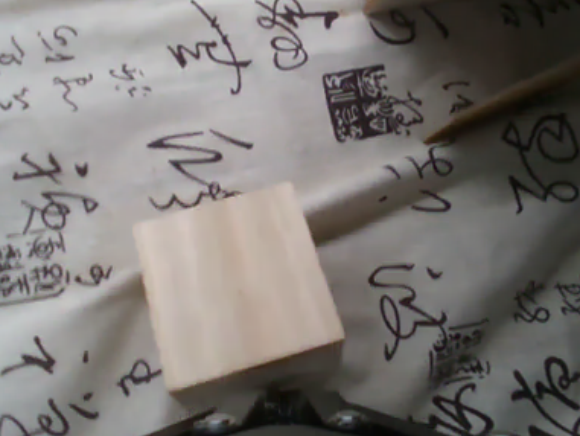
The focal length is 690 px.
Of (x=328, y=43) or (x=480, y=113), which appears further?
(x=328, y=43)

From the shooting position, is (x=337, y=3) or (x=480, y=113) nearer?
(x=480, y=113)

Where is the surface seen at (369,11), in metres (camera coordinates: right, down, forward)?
(0.036, -0.093, 0.308)

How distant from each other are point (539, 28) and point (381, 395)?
0.589ft

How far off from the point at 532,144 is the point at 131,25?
186 mm

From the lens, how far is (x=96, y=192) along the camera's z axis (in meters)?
0.295

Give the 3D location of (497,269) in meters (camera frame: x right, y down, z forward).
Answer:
(0.091, 0.022, 0.302)

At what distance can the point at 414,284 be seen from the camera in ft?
0.980

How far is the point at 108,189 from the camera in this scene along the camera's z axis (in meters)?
0.296

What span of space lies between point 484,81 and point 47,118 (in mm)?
194

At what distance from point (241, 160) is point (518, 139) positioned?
124 millimetres

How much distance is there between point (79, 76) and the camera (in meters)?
0.299

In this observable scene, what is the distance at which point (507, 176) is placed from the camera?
1.002 feet

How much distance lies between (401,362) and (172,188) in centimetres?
12.4

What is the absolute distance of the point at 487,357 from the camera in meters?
0.299

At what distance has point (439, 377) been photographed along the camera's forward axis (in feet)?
0.971

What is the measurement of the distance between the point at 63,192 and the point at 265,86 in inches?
3.89

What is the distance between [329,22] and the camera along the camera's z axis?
0.309 metres

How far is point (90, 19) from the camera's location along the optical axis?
0.989 ft

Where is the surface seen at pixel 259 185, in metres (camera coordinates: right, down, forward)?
(-0.013, -0.014, 0.299)
